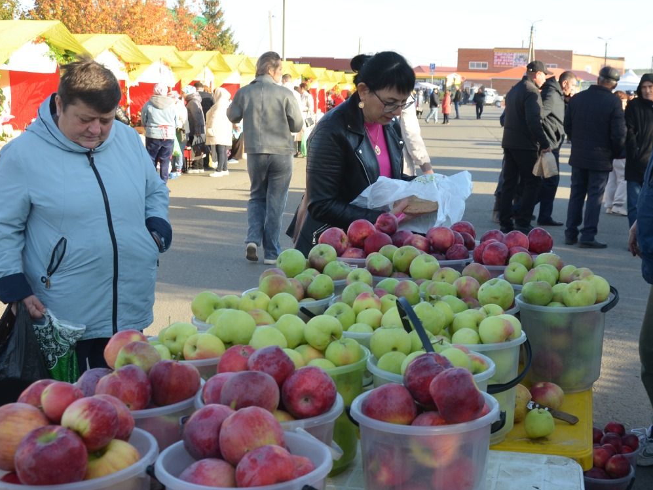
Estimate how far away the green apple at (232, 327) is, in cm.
224.6
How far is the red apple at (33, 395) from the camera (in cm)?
160.9
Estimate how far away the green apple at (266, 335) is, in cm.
216.8
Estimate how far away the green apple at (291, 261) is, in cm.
330.1
